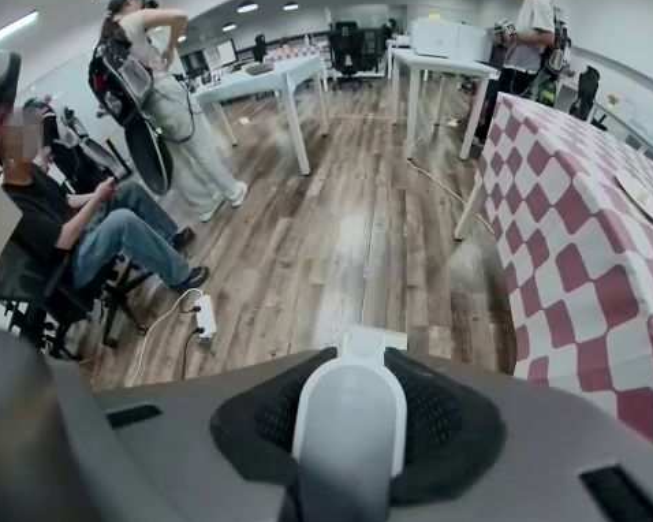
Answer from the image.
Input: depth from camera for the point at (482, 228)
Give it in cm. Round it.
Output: 99 cm.
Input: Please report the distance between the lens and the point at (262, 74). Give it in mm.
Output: Looks like 928 mm.
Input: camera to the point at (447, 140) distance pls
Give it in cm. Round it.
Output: Around 154 cm.
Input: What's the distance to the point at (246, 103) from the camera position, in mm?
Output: Estimated at 3068 mm.
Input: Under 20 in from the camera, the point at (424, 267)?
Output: no
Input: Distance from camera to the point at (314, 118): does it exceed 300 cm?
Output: no
